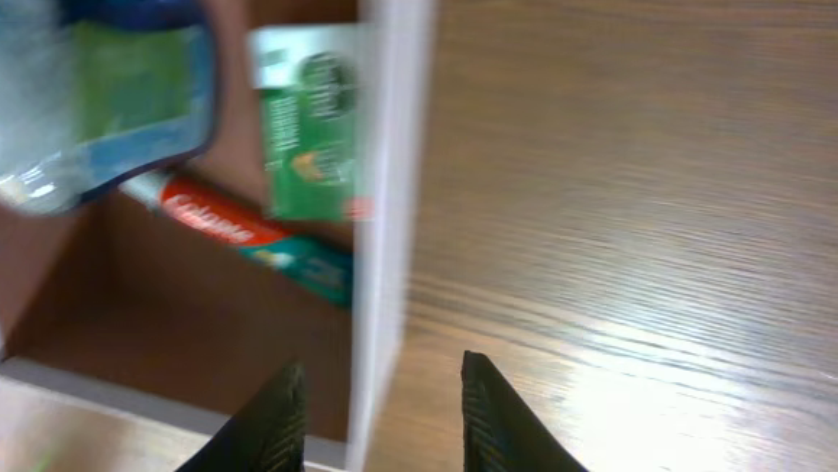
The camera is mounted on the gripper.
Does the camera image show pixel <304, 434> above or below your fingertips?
Below
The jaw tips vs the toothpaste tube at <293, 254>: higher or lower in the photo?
Lower
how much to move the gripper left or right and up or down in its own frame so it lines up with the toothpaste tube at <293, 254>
Left by 43 mm, then down by 56 mm
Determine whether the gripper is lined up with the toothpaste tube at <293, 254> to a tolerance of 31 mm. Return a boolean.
False
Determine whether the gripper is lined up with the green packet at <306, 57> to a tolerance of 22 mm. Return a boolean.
False
